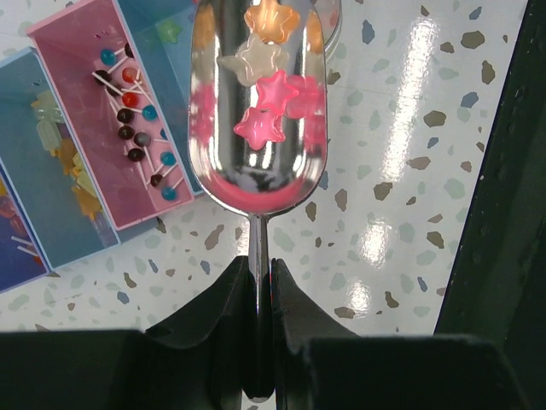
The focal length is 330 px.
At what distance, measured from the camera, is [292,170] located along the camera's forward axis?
132 millimetres

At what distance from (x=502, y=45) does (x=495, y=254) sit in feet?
0.601

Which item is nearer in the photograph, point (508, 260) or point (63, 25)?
point (63, 25)

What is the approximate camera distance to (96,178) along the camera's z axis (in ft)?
0.880

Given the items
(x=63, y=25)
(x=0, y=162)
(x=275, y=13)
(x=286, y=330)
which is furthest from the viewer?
(x=0, y=162)

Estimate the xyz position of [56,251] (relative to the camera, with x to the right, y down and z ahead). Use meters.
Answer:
(-0.197, 0.039, 0.293)

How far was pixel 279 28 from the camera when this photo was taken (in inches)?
5.01

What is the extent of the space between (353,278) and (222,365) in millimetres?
280

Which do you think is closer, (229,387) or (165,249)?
(229,387)

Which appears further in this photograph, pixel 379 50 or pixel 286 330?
pixel 379 50

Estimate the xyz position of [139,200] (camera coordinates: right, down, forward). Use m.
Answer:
(-0.134, -0.007, 0.319)

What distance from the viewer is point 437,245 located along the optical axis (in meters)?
0.314

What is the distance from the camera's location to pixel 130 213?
295mm

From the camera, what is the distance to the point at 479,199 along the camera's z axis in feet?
0.986

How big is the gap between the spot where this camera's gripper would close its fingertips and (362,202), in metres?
0.191

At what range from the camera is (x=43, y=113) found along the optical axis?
0.319 meters

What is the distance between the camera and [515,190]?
293 mm

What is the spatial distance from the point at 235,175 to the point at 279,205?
21 mm

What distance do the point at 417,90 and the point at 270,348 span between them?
26.9 centimetres

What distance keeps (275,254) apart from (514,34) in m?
0.285

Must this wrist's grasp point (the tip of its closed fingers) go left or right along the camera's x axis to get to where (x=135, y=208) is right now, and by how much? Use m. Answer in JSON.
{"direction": "left", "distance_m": 0.125}

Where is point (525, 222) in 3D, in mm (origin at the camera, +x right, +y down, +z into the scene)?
(223, 13, 296)

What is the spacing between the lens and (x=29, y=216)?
11.00 inches

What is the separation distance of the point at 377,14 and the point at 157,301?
353 mm

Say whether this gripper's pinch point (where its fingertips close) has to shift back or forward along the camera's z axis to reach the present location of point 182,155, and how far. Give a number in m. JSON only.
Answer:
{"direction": "forward", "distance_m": 0.114}

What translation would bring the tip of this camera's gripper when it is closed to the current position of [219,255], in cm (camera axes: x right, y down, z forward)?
(-5.2, 2.5, 19.3)

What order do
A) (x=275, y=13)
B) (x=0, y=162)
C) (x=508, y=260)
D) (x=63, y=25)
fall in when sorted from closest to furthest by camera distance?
(x=275, y=13), (x=63, y=25), (x=0, y=162), (x=508, y=260)
